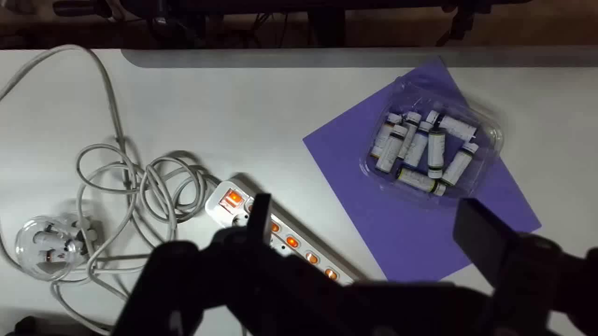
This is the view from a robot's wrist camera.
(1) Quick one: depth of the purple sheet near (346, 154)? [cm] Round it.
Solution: 59 centimetres
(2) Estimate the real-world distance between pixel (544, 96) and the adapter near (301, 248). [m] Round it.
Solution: 0.46 metres
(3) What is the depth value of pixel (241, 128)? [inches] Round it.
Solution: 24 inches
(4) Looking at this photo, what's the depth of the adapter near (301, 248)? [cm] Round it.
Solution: 58 centimetres
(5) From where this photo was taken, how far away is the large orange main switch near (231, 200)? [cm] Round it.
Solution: 58 centimetres
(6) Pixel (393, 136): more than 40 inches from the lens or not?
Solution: no
